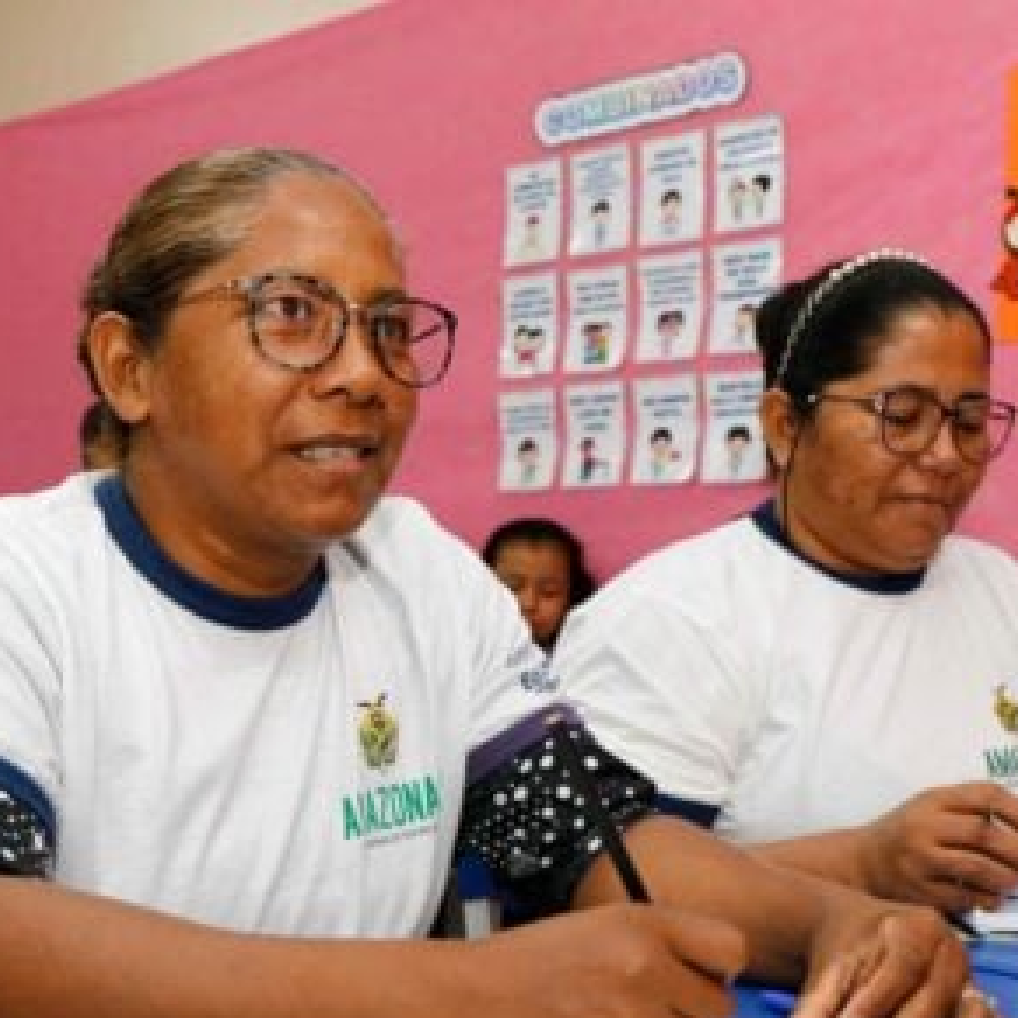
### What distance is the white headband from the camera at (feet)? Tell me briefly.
Somewhere near 5.8 ft.

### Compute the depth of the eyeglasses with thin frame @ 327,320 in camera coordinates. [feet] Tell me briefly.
About 4.1 ft.

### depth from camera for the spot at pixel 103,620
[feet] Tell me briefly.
It's roughly 4.0 ft from the lens.

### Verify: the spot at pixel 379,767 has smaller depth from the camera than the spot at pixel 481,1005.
no

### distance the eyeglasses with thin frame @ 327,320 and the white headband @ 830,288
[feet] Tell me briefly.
I get 2.0 ft.

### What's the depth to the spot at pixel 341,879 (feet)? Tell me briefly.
Roughly 4.2 ft.

